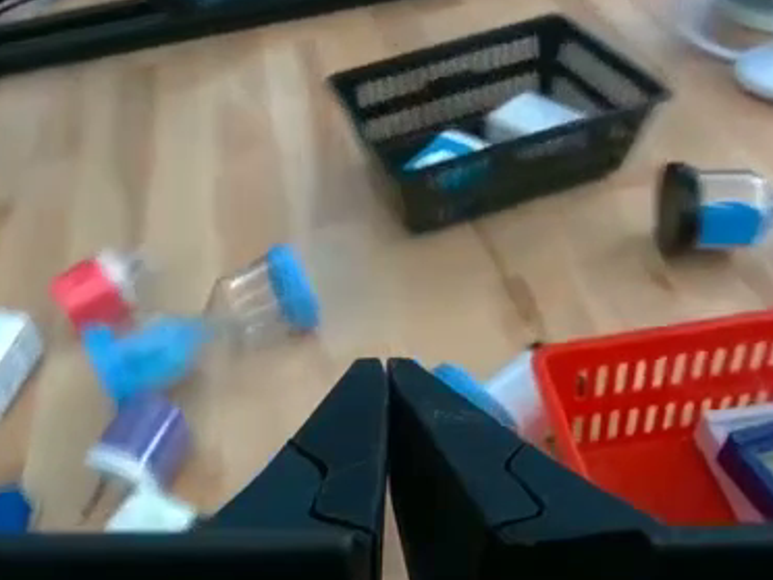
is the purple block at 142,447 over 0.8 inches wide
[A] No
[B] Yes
[B]
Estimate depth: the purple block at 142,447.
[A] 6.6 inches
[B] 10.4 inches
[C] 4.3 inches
[B]
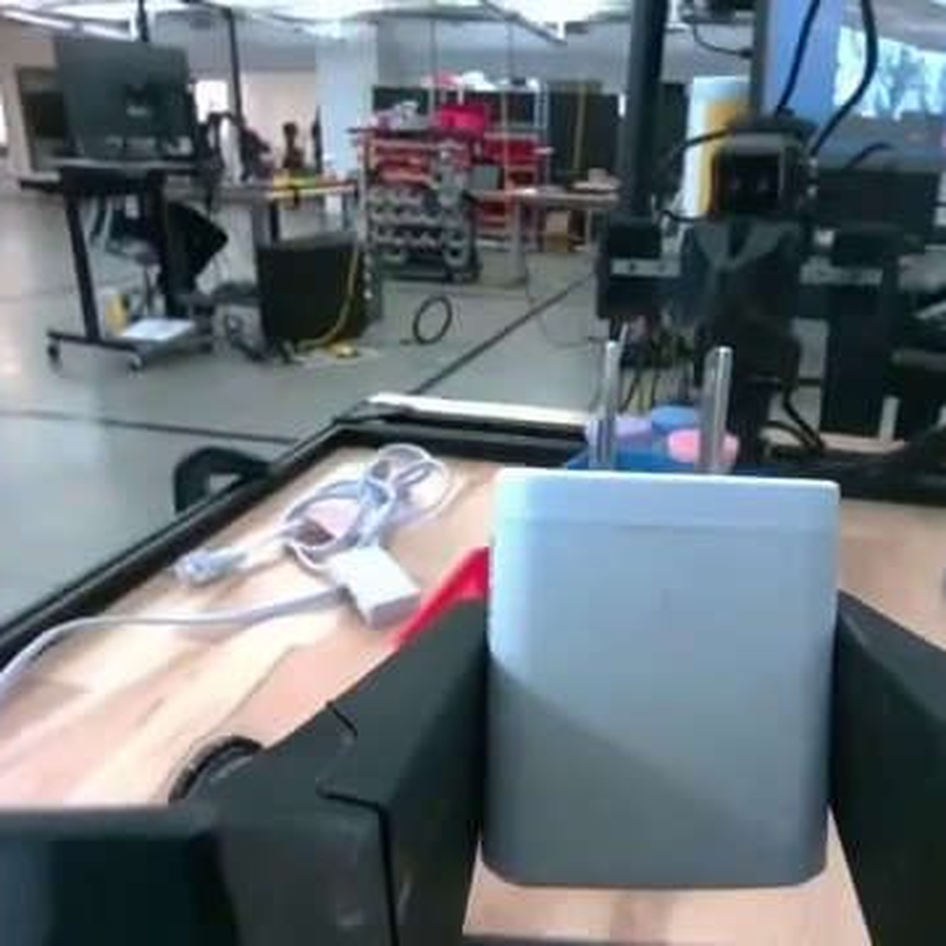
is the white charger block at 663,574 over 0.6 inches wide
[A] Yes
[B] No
[A]
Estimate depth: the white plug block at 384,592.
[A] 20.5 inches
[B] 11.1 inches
[A]
